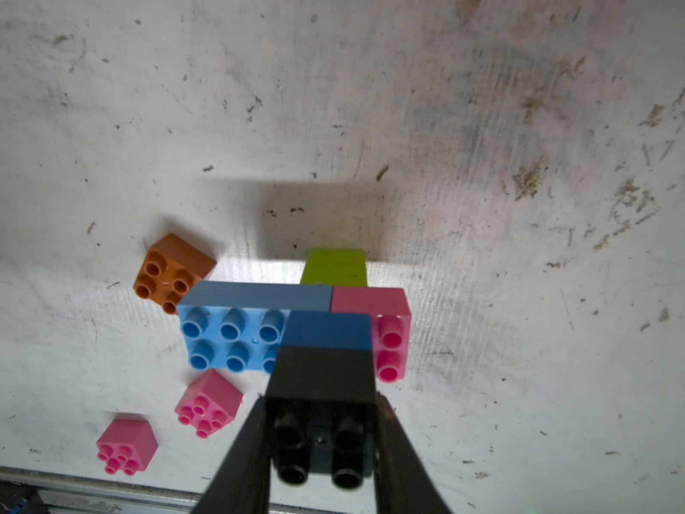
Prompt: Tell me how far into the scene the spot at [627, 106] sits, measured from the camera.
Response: 140 mm

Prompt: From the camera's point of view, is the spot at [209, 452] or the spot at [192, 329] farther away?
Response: The spot at [209, 452]

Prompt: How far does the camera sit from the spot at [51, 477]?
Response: 260 mm

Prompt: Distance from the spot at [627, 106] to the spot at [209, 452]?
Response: 340 mm

